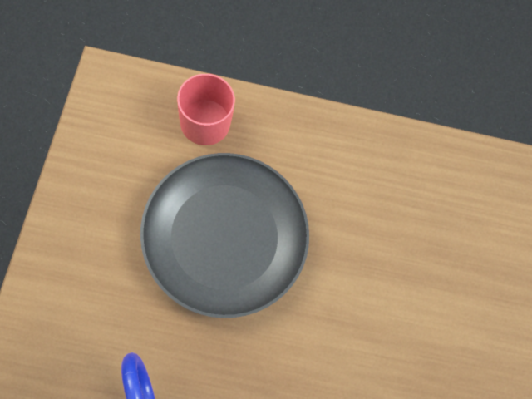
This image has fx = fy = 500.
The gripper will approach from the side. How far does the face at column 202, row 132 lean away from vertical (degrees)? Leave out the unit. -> 1
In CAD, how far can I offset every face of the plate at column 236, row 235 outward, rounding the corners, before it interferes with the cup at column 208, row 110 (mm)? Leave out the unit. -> 16
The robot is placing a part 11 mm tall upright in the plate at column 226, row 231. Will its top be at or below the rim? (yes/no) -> yes
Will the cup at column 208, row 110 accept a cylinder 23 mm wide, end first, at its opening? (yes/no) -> yes
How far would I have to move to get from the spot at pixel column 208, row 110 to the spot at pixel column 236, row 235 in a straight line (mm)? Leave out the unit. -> 125
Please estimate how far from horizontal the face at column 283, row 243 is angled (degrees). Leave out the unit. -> 24
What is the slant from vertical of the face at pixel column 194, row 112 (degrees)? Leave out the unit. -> 90
